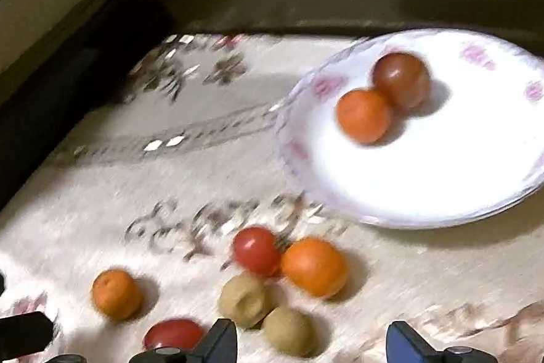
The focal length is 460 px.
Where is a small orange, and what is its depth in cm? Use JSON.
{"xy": [312, 265], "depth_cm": 22.2}
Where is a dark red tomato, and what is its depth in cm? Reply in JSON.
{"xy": [254, 246], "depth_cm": 24.0}
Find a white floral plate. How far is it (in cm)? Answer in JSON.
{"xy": [493, 134], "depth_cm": 26.9}
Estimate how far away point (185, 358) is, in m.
0.098
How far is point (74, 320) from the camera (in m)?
0.257
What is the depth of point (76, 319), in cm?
25.8
